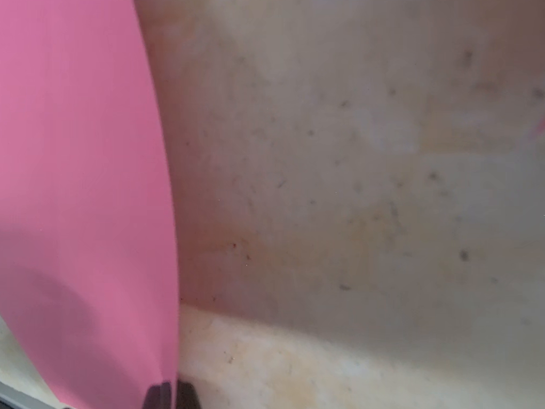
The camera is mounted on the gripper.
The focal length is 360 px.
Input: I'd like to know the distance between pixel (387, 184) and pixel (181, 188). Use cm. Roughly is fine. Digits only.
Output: 5
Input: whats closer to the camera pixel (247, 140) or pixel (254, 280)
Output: pixel (247, 140)
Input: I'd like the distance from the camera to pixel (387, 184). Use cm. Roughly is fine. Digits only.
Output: 7
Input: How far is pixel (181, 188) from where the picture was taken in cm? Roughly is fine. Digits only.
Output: 9
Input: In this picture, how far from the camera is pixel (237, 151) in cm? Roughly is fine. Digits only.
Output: 8
